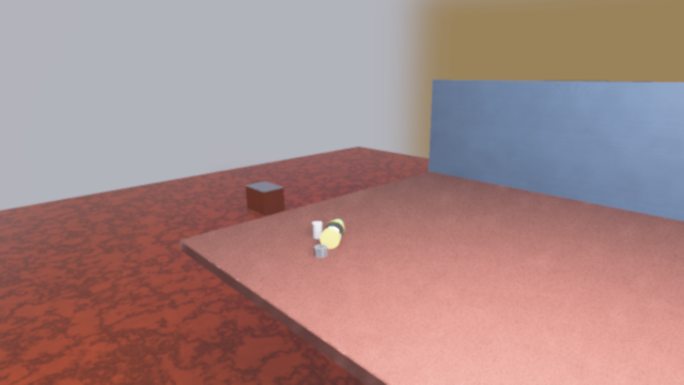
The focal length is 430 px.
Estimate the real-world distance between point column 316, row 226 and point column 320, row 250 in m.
roughly 0.113m

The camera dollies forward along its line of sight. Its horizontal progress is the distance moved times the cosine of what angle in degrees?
roughly 16°

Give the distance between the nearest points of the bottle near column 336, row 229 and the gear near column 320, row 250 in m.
roughly 0.023m

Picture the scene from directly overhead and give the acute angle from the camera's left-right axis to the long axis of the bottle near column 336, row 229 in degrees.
roughly 79°

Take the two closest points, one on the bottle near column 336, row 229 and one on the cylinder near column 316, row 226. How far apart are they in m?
roughly 0.010m

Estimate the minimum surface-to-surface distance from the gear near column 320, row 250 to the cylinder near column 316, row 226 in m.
roughly 0.083m

